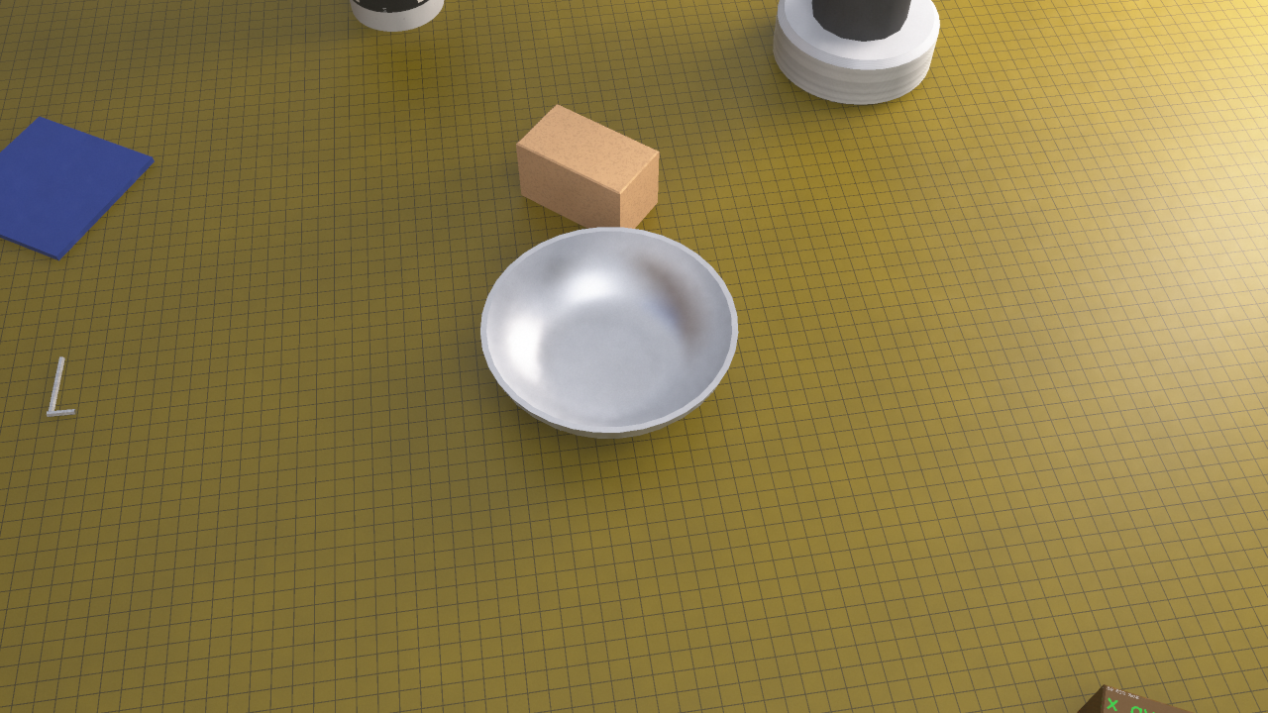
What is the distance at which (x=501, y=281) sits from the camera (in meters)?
0.584

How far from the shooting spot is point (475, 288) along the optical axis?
627 mm

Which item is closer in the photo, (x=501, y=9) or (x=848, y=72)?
(x=848, y=72)

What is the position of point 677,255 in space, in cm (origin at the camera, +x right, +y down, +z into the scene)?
(2.2, -5.2, 60.1)

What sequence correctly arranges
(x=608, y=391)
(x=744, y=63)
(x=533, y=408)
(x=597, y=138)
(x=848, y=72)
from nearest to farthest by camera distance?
(x=533, y=408), (x=608, y=391), (x=597, y=138), (x=848, y=72), (x=744, y=63)

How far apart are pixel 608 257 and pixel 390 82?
0.213 meters

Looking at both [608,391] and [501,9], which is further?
[501,9]

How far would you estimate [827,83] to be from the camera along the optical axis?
2.295ft

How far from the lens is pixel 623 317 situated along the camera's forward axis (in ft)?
2.005

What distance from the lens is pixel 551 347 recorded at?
0.600 metres

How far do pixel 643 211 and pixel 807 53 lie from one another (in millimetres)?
146

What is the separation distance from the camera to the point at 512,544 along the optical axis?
0.539 metres

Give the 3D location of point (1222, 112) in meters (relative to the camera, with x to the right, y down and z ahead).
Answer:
(0.361, -0.150, 0.710)

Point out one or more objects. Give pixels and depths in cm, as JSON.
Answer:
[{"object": "box", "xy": [587, 171], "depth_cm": 62.1}, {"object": "hex key", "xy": [55, 392], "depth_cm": 58.4}]

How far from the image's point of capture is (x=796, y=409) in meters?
0.583

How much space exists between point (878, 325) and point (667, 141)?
17.6 centimetres

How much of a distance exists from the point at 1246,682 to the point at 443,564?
35.7 centimetres

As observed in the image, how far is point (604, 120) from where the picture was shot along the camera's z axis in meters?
0.704
